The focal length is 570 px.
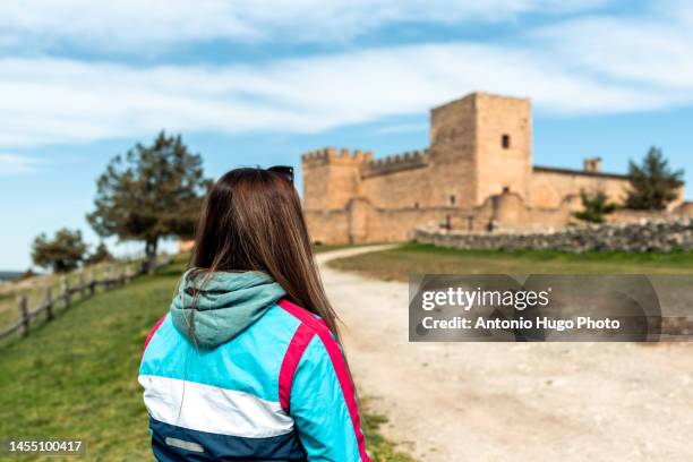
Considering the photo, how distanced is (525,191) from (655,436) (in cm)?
3585

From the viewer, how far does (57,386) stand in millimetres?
9484

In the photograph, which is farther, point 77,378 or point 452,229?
point 452,229

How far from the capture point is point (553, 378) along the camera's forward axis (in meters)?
6.01

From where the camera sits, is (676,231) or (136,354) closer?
(136,354)

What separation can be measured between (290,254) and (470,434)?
11.5ft

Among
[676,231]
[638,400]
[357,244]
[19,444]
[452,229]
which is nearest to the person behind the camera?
[638,400]

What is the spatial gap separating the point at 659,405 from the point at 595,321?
2679mm

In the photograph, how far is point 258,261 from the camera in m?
1.94

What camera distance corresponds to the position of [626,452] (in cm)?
418

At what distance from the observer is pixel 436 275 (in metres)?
12.0

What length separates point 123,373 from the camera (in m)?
9.31

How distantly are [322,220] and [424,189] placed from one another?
7.78 meters

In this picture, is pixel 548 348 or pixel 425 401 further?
pixel 548 348

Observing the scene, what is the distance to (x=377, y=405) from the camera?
5.78 meters

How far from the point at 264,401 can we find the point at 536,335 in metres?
6.33

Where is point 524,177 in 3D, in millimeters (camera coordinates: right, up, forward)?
(12022, 3626, 38594)

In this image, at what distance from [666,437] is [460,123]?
1378 inches

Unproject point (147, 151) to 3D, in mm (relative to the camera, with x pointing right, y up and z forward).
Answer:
(-10136, 4072, 29203)

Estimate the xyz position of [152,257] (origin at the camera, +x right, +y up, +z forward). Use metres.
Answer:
(-10.33, -1.42, 30.45)

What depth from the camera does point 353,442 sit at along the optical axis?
1820 mm

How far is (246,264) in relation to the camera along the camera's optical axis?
1.96 meters

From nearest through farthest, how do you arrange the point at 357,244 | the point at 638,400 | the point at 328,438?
the point at 328,438, the point at 638,400, the point at 357,244
